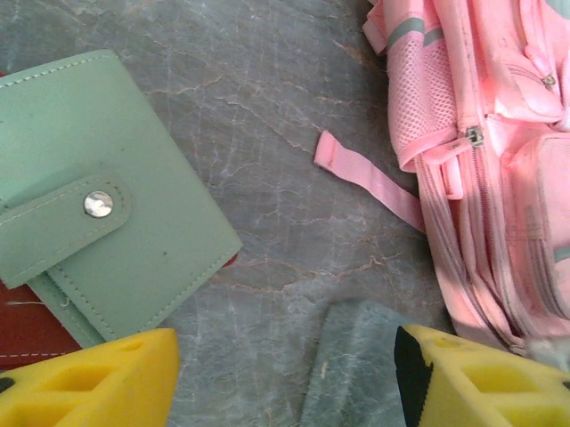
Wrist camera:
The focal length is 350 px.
### If the gripper sweeps from the far right of the camera view to the far left, does it pass the light green snap wallet after or before passing its current position?
after

### If someone looks at this photo as it is, which side, left or right, should they search for the light green snap wallet?
left

